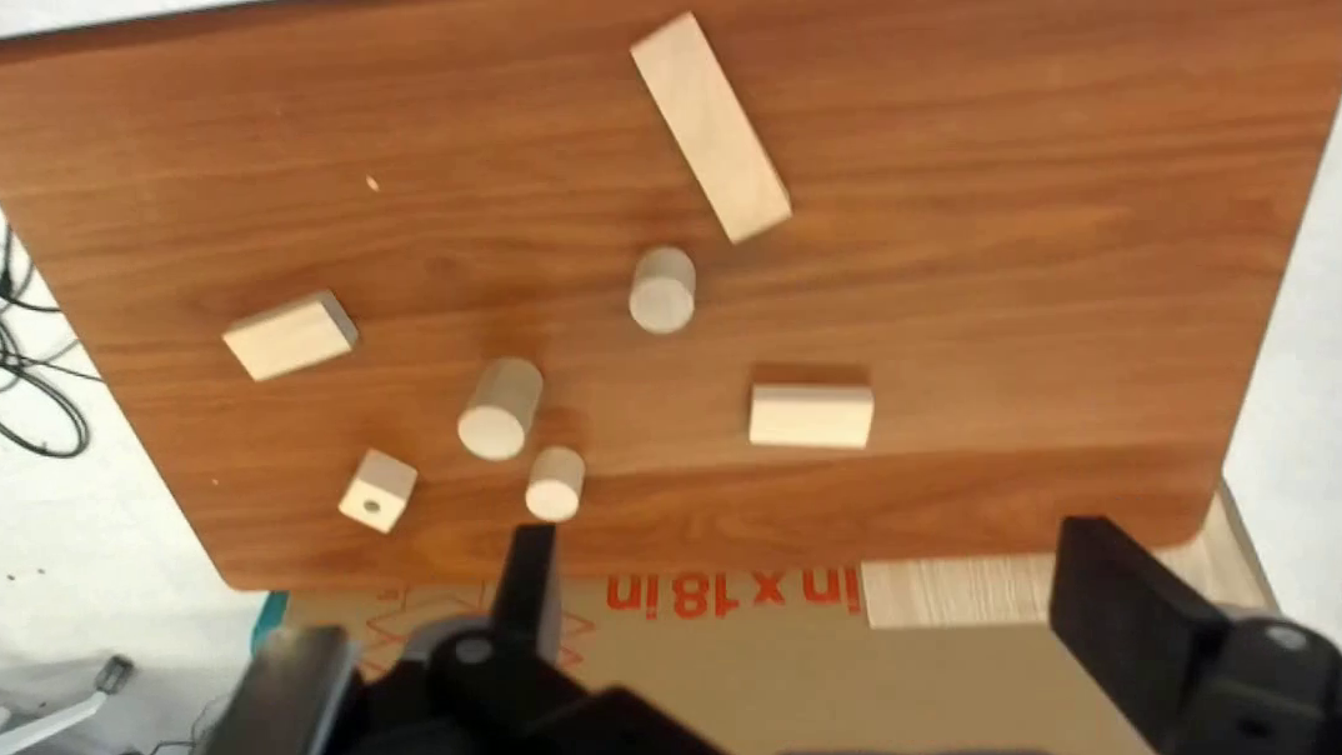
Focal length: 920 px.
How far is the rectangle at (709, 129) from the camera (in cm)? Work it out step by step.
Actual span ≈ 2.9 cm
Edge pixels: (679, 146), (743, 112)
Span in the image = √((743 - 679)² + (146 - 112)²) = 72 px
Distance = focal length · actual span / span in the image = 920 · 2.9 / 72 = 37.1 cm
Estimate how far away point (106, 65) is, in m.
0.397
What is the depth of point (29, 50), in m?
0.398
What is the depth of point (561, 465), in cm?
50.5
